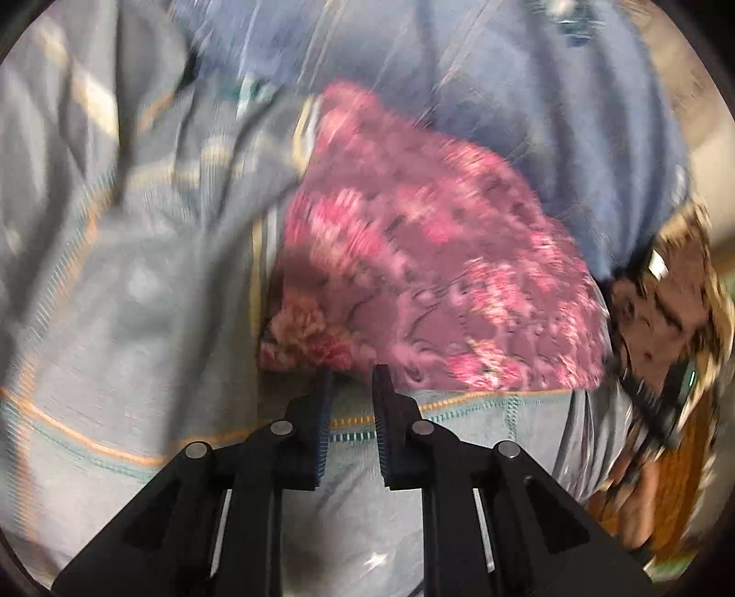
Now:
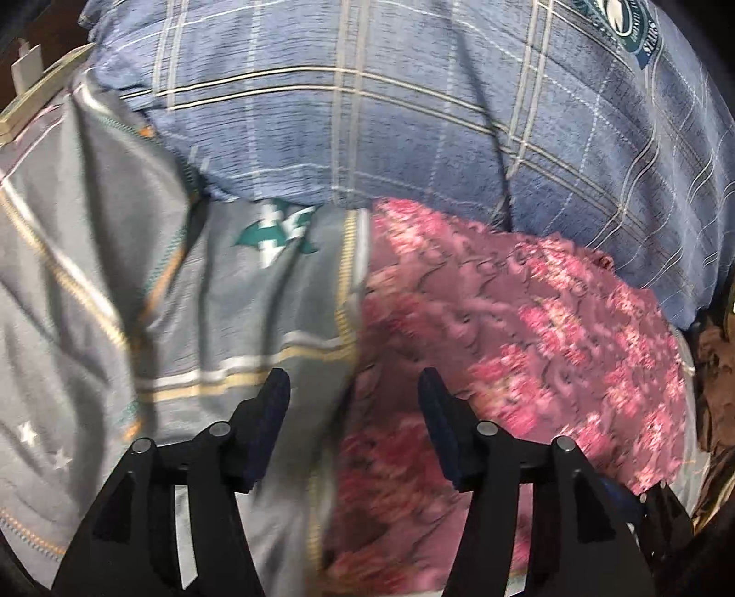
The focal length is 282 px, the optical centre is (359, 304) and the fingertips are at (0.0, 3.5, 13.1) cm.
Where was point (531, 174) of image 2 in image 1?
[455, 92]
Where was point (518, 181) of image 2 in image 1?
[443, 95]
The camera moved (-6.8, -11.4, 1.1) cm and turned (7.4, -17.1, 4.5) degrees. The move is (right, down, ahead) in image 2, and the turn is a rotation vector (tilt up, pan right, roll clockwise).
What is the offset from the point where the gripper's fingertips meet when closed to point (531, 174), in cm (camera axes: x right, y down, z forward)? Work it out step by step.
In image 1: (455, 92)
Lens distortion: too large to triangulate
Estimated depth: about 19.7 cm
Right of the camera: about 15.3 cm
Down from the camera: about -11.5 cm
Offset = (right, down, depth) - fingertips = (15.3, -11.5, 19.7) - (0.0, 3.5, 13.1) = (15.3, -15.0, 6.6) cm
Would the fingertips close on that exact spot? no
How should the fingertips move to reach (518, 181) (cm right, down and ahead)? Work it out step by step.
In image 1: (443, 95)
Lens distortion: too large to triangulate
Estimated depth: about 20.3 cm
Right of the camera: about 14.1 cm
Down from the camera: about -10.9 cm
Offset = (right, down, depth) - fingertips = (14.1, -10.9, 20.3) - (0.0, 3.5, 13.1) = (14.1, -14.4, 7.2) cm
Would the fingertips close on that exact spot? no
